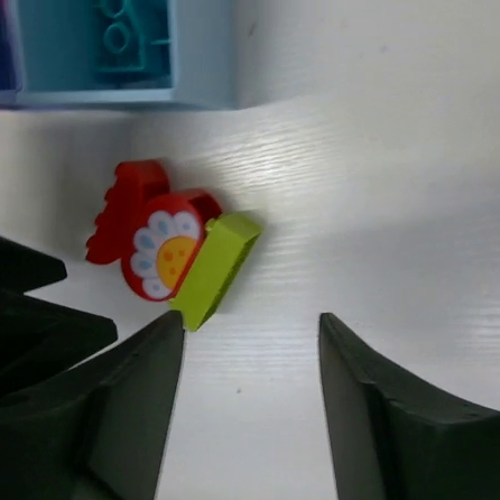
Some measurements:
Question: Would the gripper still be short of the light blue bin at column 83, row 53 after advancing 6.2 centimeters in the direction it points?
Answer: Yep.

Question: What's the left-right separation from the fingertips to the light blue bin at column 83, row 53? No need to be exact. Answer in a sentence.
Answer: Measured sideways from the fingers, the position of the light blue bin at column 83, row 53 is 9 centimeters to the left.

